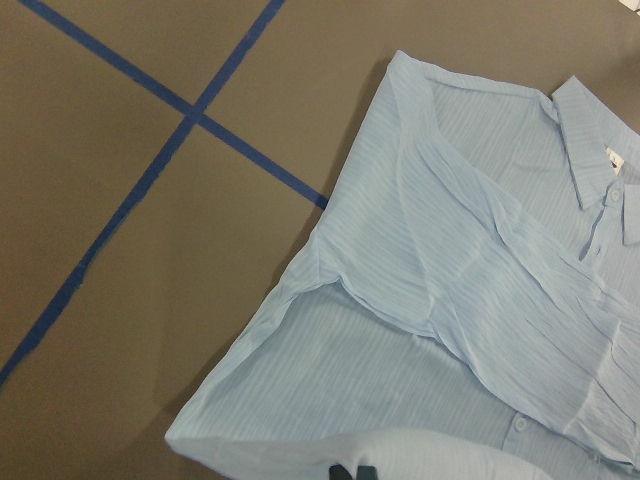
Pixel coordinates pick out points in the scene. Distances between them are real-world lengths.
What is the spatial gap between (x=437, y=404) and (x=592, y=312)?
0.196m

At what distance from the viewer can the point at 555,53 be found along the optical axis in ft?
1.601

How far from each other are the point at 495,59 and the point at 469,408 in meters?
0.334

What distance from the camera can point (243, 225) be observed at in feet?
1.176

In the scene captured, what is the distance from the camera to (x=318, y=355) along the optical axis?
365 mm

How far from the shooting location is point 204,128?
1.173ft

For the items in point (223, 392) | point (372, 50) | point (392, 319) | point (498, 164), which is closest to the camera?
point (223, 392)

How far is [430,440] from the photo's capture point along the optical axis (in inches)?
9.49

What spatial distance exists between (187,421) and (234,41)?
293mm

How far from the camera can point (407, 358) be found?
38.9cm

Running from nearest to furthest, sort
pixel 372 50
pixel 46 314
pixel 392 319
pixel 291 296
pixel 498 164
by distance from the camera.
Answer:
pixel 46 314 < pixel 291 296 < pixel 392 319 < pixel 372 50 < pixel 498 164

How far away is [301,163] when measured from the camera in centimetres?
38.1

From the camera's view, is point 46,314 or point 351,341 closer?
point 46,314

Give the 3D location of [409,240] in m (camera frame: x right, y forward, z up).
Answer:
(0.077, 0.403, 0.002)

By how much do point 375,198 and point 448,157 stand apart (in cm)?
8.8

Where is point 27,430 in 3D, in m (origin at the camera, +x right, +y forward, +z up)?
(-0.188, 0.297, -0.121)

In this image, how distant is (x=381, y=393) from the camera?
14.89 inches

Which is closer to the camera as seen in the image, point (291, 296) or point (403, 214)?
point (291, 296)

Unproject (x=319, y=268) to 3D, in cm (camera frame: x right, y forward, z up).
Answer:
(-0.1, 37.2, -2.1)

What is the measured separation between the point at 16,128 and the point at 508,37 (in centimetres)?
44.5

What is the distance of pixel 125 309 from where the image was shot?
0.324 metres

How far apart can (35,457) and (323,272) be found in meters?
0.230
